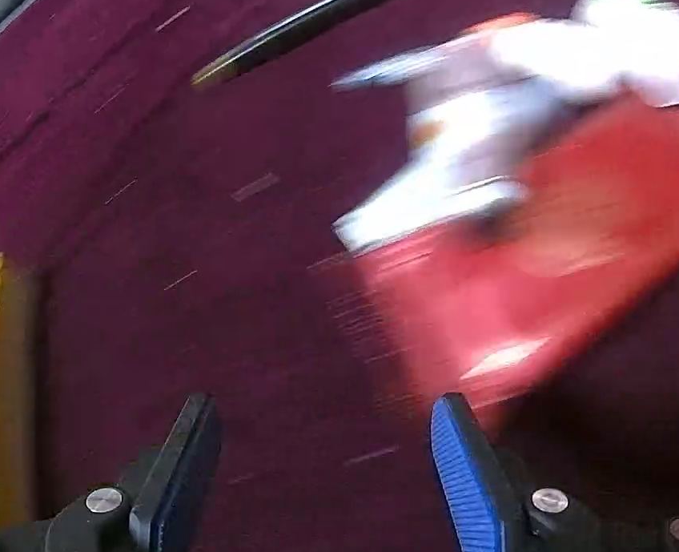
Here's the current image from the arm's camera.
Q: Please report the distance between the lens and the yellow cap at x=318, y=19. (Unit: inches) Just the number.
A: 10.1
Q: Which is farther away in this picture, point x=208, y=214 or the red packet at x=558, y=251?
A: point x=208, y=214
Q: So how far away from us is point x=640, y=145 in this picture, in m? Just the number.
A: 0.156
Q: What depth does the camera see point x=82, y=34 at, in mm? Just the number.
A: 390
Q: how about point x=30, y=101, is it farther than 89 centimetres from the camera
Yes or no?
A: no
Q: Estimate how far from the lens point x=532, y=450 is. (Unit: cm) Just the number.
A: 16.3
